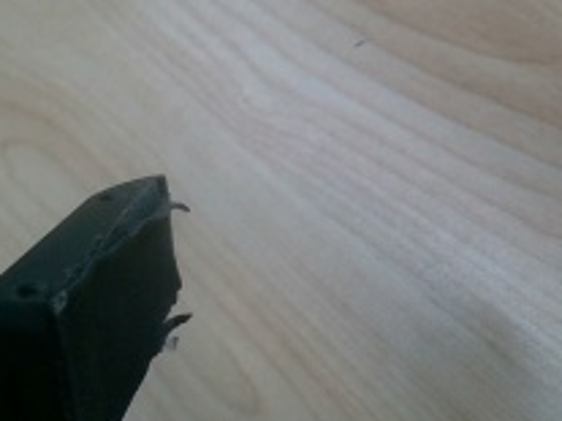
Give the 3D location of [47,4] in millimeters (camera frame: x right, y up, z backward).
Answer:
(-72, 65, -190)

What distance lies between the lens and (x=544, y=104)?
15.7 centimetres

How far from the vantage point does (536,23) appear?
165mm

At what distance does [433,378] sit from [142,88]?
0.371 ft

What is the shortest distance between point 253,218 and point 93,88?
6.4 cm

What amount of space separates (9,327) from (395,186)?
0.107 metres

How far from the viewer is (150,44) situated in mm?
180

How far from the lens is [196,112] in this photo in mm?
171

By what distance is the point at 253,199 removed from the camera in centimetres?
16.0

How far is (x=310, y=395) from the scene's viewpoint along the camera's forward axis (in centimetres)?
14.2

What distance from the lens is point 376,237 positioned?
5.97 inches

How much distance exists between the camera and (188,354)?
149mm

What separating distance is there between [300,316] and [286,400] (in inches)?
0.78

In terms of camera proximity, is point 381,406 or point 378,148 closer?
point 381,406

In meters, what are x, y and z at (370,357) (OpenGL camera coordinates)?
(0.022, -0.035, -0.143)

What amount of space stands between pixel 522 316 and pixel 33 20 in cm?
16.6

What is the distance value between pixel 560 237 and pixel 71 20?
0.513ft

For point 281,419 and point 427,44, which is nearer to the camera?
point 281,419

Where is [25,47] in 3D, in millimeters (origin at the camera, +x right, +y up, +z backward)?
(-76, 49, -186)

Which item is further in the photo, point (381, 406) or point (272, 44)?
point (272, 44)

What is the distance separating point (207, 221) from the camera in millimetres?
159
